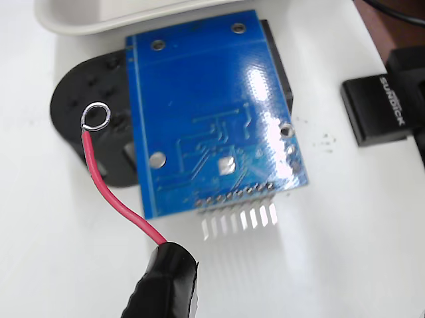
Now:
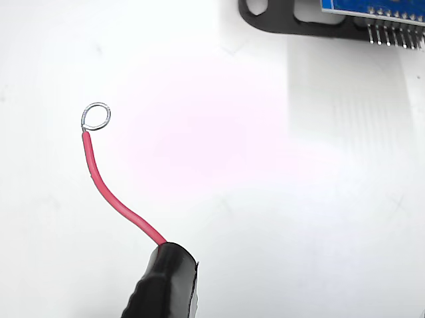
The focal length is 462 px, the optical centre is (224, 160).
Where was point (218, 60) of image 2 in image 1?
[74, 236]
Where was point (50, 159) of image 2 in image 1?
out of view
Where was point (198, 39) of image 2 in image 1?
[51, 213]
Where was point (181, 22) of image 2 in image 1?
[32, 194]
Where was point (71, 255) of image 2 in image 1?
out of view
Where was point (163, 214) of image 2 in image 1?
out of view
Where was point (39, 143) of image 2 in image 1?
out of view
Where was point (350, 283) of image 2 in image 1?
out of view
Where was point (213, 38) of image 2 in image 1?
[64, 208]
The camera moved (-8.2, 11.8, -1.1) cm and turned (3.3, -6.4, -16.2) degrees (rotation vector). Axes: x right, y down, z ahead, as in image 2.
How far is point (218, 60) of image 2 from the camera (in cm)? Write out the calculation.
In image 1: (74, 236)
Lens distortion: too large to triangulate
Depth ≈ 32.8 cm
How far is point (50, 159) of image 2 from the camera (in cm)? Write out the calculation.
In image 1: out of view, so can't triangulate
Depth ≈ 29.6 cm
